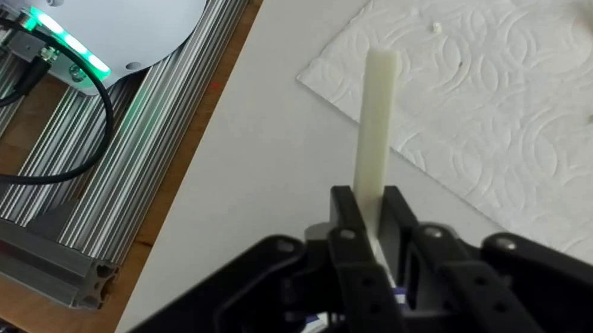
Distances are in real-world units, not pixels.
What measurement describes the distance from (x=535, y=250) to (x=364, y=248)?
4.5 cm

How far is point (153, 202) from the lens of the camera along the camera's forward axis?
35.9 cm

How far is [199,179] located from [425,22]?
0.592 feet

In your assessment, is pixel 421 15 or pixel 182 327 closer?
pixel 182 327

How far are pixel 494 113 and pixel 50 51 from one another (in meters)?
0.337

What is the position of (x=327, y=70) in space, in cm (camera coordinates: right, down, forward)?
(2.1, -6.4, 29.2)

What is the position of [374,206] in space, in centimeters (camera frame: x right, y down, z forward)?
(2.9, 1.5, 16.2)

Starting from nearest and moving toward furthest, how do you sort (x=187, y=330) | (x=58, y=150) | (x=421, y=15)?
(x=187, y=330) < (x=421, y=15) < (x=58, y=150)

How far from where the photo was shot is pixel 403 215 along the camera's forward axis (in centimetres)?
14.4

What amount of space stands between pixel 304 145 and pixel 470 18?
0.132m

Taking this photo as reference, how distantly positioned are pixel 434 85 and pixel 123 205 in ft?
0.806

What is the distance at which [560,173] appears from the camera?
233 millimetres

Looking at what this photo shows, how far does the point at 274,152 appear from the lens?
0.927 feet

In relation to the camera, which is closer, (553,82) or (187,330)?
(187,330)

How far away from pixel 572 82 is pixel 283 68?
0.174 m

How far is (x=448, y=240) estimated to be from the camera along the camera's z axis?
4.97 inches

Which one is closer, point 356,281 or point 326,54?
point 356,281

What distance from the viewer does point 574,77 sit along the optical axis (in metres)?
0.249

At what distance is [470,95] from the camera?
0.261 m

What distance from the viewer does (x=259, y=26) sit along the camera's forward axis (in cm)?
32.4

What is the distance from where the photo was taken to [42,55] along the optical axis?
1.159ft

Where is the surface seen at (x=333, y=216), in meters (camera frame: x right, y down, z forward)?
(0.013, 0.018, 0.157)

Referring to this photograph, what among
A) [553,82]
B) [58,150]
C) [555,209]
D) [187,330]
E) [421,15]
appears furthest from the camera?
[58,150]
